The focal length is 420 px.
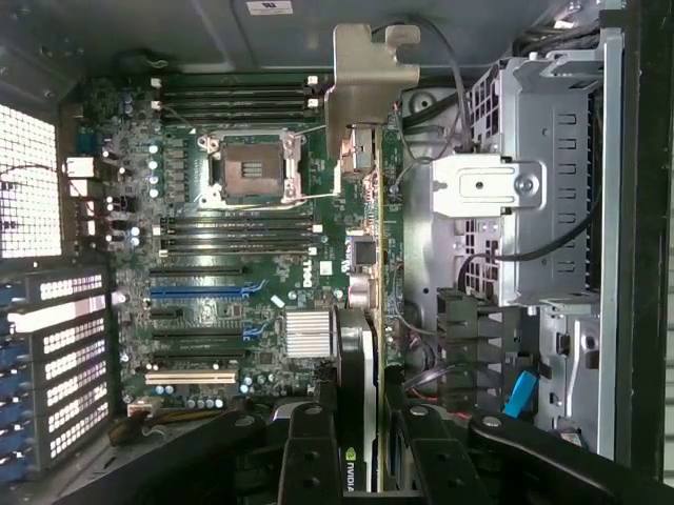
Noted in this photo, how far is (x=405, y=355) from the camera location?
40.6cm

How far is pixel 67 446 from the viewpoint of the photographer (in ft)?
1.087

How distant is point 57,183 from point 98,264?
0.080 metres

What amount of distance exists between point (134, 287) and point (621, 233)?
0.403 meters

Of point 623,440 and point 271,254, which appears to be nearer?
point 623,440

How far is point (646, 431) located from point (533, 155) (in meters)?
0.204

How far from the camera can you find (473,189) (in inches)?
12.54

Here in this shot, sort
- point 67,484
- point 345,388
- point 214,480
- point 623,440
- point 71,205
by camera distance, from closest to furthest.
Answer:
point 214,480 < point 345,388 < point 623,440 < point 67,484 < point 71,205

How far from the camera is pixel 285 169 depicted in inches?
15.40

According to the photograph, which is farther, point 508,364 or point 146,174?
point 146,174

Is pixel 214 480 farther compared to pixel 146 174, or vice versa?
pixel 146 174

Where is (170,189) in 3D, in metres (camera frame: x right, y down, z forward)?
(-0.159, -0.065, 0.395)

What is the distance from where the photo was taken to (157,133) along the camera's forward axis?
0.392m

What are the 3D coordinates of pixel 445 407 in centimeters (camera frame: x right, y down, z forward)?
(9.1, 12.4, 34.2)

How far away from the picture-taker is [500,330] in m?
0.326

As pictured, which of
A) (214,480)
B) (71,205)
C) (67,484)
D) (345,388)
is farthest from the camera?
(71,205)

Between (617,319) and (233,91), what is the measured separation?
1.190ft

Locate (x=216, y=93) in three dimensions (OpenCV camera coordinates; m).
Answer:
(-0.113, -0.156, 0.390)

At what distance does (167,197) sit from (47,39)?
14.8cm

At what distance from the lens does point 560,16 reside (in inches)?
11.84

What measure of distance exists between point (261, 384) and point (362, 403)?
30.0cm

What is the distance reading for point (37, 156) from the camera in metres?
0.334

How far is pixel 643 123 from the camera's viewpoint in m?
0.250
